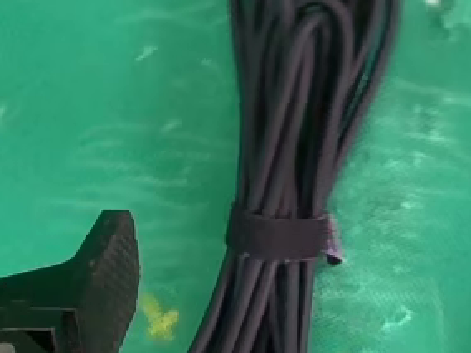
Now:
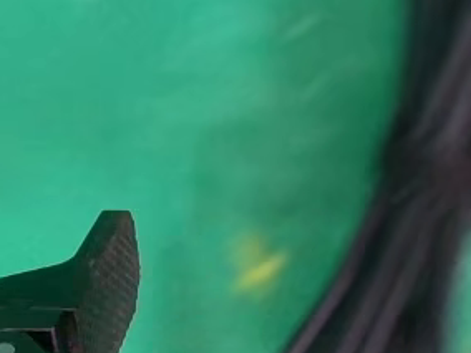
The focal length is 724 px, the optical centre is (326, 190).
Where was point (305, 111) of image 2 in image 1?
[180, 191]
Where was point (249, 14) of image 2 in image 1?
[129, 120]
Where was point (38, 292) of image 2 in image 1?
on the gripper
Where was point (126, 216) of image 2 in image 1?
on the gripper
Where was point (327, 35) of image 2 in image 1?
[190, 131]
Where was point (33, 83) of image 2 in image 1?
out of view
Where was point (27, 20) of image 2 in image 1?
out of view
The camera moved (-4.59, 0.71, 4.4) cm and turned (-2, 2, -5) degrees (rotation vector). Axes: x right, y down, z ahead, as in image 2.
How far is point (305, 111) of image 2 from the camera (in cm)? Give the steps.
In image 1: (180, 191)
Lens distortion: small
Without the rotation = (180, 191) rotated by (2, -2, 5) degrees = (155, 152)
Parallax in x = 155 - 305 = -150 px
Pixels from centre = 155 - 326 = -171 px
Depth = (focal length * move right - pixels from centre * move ahead) / parallax = (724 * (-4.59) - (-171) * 4.4) / (-150) = (-3323.16 - (-752.4)) / (-150) = -2570.76 / (-150) = 17.1 cm
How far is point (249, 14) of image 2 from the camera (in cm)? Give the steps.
In image 1: (129, 120)
Lens distortion: small
Without the rotation = (129, 120) rotated by (2, -2, 5) degrees = (109, 75)
Parallax in x = 109 - 249 = -140 px
Pixels from centre = 109 - 326 = -217 px
Depth = (focal length * move right - pixels from centre * move ahead) / parallax = (724 * (-4.59) - (-217) * 4.4) / (-140) = (-3323.16 - (-954.8)) / (-140) = -2368.36 / (-140) = 16.9 cm
